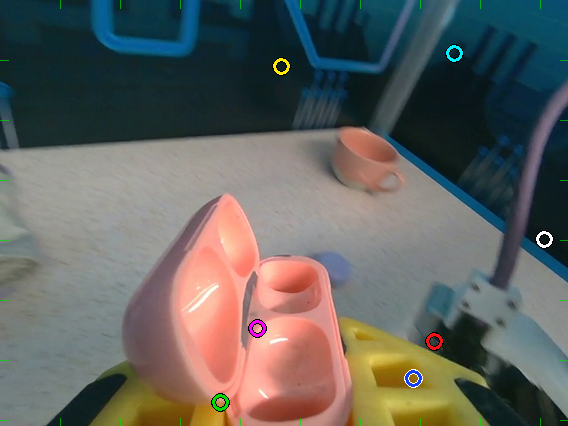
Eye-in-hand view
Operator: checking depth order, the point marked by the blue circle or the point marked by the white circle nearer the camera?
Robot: point marked by the blue circle
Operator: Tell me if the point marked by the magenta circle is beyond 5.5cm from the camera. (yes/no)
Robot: yes
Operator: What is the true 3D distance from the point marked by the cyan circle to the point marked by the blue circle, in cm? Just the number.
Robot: 85.7
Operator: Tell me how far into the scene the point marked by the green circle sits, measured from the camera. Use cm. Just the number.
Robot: 5.6
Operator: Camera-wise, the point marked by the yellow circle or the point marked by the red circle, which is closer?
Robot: point marked by the red circle
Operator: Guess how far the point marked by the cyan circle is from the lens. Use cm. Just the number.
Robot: 75.0
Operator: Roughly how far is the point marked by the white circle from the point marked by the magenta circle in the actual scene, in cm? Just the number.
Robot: 80.1
